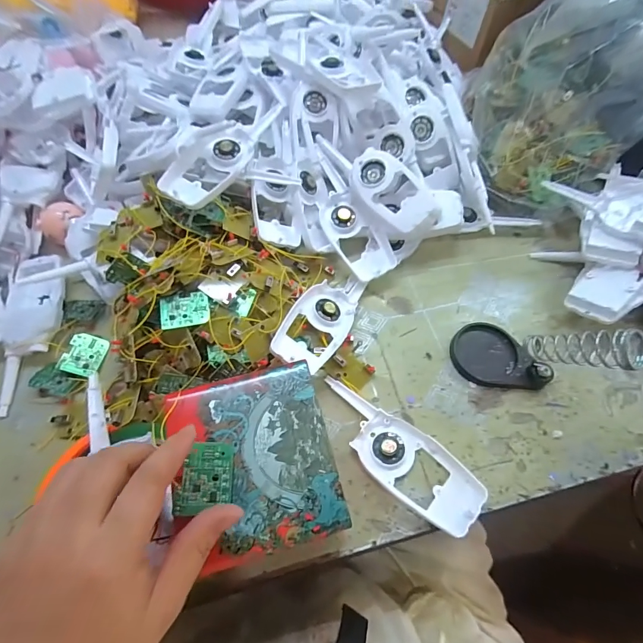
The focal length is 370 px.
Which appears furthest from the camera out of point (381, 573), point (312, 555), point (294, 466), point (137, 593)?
point (381, 573)

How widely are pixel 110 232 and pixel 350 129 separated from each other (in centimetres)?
29.6

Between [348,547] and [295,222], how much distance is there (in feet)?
1.065

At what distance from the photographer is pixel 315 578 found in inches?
14.81

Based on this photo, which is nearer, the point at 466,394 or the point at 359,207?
the point at 466,394

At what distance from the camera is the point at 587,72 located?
467 millimetres

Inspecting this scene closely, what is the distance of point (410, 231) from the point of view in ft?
1.288

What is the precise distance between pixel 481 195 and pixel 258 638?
0.500 m

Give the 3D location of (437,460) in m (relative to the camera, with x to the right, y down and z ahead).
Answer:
(0.103, 0.125, 0.329)

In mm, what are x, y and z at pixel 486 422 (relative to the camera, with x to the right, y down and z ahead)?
(156, 95, 349)

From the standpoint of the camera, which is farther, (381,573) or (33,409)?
(381,573)

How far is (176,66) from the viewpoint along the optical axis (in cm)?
51.5

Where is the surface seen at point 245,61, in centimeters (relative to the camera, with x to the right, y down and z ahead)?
(-10.5, -35.8, 50.7)

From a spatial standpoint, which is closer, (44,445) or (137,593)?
(137,593)

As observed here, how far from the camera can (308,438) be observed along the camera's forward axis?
25.2 centimetres

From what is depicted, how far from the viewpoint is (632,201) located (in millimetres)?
386

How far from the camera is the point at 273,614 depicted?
1.153 feet

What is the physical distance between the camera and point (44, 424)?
1.136ft

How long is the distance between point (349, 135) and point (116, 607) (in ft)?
1.553

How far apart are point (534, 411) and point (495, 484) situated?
8.4 cm

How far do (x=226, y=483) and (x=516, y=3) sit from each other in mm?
665

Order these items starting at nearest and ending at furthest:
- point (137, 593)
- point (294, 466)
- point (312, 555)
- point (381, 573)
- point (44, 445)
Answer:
point (137, 593)
point (294, 466)
point (312, 555)
point (44, 445)
point (381, 573)

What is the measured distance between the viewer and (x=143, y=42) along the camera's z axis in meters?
0.599
